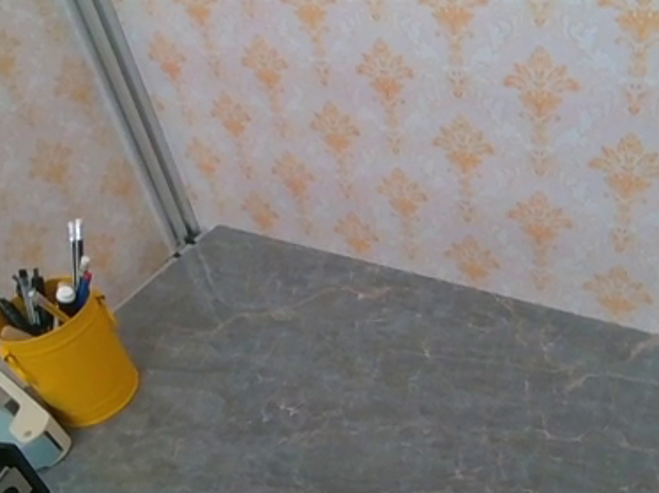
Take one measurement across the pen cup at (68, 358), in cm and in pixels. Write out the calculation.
Real size ~ 9.2 cm
Endpoints: (22, 379), (118, 337)
Apparent size = sqrt((118 - 22)**2 + (379 - 337)**2) = 105 px
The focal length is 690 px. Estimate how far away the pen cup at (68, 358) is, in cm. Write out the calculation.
Depth = focal length * real size / apparent size = 690 * 9.2 / 105 = 60.5 cm
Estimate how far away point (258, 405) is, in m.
0.65
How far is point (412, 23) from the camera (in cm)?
56.4
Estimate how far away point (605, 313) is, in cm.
63.8
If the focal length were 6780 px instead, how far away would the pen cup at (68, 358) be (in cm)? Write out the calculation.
Depth = focal length * real size / apparent size = 6780 * 9.2 / 105 = 594.1 cm
